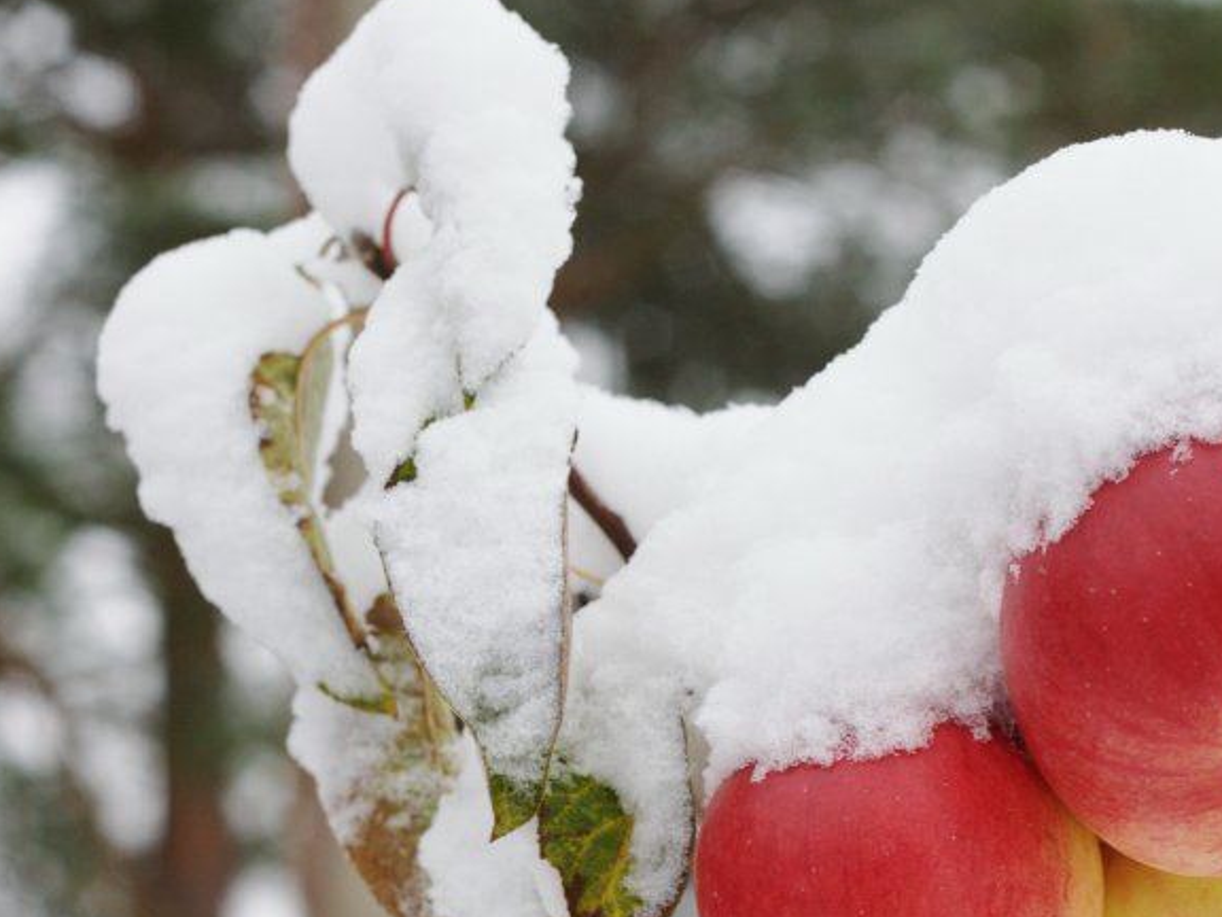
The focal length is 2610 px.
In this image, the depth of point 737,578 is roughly 445 mm.
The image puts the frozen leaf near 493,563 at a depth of 396 mm.
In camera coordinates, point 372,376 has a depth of 416 mm.
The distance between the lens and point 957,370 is 439 mm.
